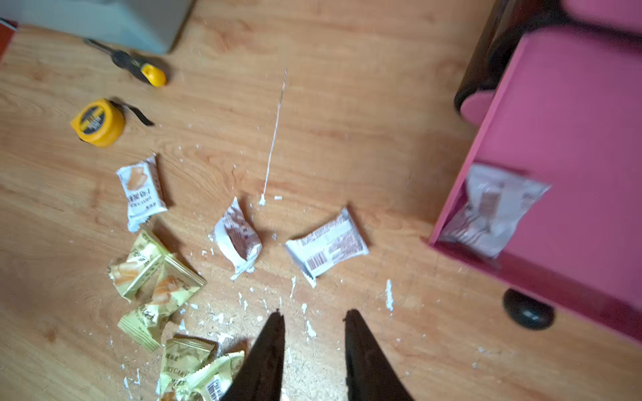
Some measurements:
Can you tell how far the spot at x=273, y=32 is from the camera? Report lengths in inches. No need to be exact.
13
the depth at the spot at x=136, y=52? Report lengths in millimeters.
359
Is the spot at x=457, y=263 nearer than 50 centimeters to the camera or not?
Yes.
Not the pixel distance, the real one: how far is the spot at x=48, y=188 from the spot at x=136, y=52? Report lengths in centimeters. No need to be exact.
23
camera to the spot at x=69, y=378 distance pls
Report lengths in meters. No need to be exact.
0.27
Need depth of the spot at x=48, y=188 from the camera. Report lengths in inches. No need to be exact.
13
